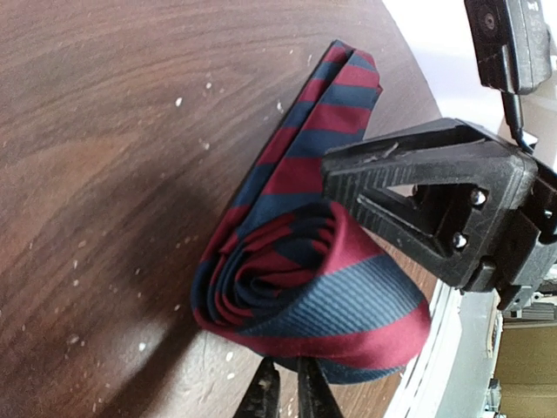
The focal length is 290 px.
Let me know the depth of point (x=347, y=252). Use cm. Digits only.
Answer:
7.9
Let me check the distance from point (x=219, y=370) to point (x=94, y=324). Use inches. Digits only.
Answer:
2.3
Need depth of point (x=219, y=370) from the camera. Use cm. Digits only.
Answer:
11.9
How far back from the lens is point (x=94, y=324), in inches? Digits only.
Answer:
3.5
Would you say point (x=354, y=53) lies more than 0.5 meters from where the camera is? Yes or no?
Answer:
no
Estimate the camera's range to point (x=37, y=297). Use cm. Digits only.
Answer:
7.5
